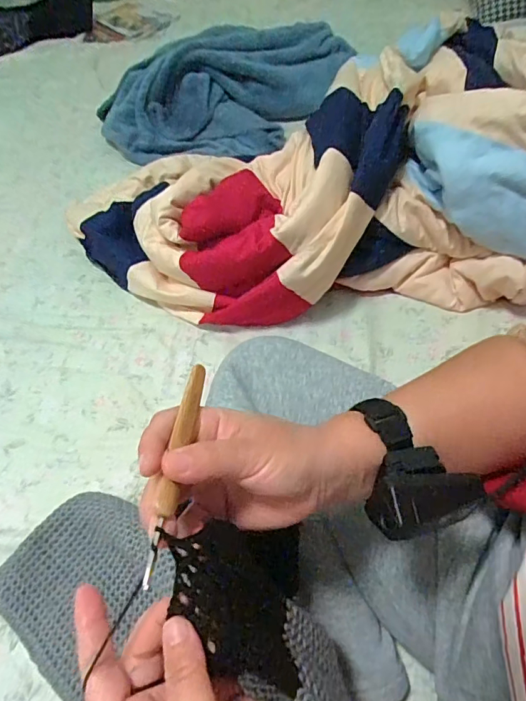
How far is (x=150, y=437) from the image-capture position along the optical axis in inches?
9.91

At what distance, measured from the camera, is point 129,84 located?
100.2 cm

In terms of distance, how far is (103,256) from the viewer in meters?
0.757

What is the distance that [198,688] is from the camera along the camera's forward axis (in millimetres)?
205

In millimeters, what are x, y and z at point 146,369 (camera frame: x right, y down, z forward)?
(-162, 27, 644)

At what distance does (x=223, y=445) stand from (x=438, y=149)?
0.476 metres

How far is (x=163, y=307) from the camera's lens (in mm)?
692

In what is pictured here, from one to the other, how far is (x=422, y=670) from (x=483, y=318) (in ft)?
1.449

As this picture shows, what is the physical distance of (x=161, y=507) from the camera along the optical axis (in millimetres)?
237

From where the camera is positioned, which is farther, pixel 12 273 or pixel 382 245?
pixel 12 273

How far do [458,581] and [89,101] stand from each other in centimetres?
126.1

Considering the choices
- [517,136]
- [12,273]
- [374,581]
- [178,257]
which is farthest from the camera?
[12,273]

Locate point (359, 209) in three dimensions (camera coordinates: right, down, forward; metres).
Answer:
(0.123, -0.179, 0.589)

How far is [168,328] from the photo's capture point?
0.682m

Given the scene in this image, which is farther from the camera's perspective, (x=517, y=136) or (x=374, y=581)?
(x=517, y=136)

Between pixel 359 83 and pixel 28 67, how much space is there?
2.981 feet

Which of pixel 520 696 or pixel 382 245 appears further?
pixel 382 245

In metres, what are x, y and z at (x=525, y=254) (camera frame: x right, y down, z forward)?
(0.330, -0.121, 0.581)

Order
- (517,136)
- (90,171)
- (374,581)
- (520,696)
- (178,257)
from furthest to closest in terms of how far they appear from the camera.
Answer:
1. (90,171)
2. (178,257)
3. (517,136)
4. (374,581)
5. (520,696)

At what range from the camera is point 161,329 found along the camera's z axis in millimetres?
684

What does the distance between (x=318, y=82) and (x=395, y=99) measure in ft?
1.359

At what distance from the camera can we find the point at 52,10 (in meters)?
1.334

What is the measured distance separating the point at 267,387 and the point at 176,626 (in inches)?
9.69
